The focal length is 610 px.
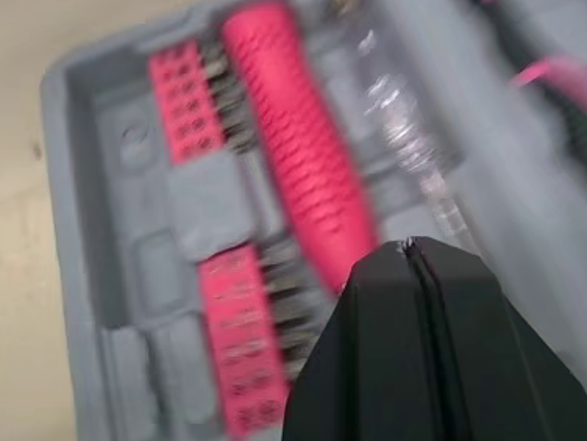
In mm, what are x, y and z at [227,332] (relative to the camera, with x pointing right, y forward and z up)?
(-16, 156, -28)

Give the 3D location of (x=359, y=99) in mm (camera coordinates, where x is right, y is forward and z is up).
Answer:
(20, 184, 37)

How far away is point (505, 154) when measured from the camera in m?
0.159

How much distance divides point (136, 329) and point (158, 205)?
0.039 meters

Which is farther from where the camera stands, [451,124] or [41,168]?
[41,168]

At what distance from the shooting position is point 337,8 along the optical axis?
20.1cm

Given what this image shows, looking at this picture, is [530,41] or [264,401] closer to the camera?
[264,401]

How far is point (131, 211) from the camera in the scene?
19.0 centimetres

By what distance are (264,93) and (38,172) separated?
87 mm

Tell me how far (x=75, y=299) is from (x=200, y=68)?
0.082 m

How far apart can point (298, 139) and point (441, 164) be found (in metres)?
0.040

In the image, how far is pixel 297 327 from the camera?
157 millimetres

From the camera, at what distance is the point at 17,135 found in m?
0.228

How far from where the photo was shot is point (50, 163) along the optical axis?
193 mm

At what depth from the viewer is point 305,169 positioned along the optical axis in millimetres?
169

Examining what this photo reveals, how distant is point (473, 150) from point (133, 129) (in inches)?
4.32

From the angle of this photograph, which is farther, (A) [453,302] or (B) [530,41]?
(B) [530,41]

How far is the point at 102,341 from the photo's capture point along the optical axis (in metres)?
0.164

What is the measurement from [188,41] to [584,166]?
13.0 centimetres

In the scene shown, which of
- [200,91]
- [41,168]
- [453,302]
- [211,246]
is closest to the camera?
[453,302]

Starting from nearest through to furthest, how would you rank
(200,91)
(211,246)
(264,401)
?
(264,401) < (211,246) < (200,91)

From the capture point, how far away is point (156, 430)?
154 mm

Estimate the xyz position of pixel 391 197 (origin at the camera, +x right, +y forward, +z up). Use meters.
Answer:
(0.027, 0.167, 0.006)
